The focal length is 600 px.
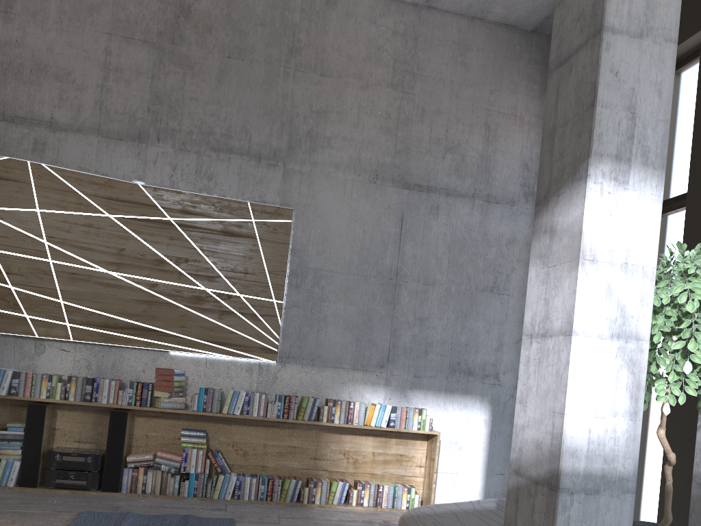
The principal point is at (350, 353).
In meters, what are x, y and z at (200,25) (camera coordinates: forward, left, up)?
(5.75, 1.44, 3.14)

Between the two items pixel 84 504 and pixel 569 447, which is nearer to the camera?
pixel 569 447

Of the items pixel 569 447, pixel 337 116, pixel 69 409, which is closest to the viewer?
pixel 569 447

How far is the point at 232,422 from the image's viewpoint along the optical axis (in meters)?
5.80

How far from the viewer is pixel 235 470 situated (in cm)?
580

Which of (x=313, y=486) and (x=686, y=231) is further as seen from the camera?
(x=313, y=486)

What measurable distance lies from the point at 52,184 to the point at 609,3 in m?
4.56

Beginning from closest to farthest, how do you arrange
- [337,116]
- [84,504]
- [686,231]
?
[686,231]
[84,504]
[337,116]

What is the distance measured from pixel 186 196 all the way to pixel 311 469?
2898 mm

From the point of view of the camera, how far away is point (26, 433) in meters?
5.19

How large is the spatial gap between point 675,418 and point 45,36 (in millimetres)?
6252

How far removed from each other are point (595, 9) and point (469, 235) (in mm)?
3437

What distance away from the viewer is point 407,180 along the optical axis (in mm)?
6161

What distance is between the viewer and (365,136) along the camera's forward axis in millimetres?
6072

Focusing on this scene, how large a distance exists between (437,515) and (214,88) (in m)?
4.44

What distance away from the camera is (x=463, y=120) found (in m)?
6.29

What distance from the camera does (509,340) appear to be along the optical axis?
6.39m

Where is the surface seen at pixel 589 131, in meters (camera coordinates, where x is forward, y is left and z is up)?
(2.83, -1.12, 1.04)

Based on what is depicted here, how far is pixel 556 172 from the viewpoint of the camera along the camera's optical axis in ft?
10.1

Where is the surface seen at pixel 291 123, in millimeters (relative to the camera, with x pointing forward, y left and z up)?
(5921, 584, 2266)

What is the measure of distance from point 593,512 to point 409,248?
3860 mm

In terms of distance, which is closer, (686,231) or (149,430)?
(686,231)

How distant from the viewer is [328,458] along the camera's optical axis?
19.6ft
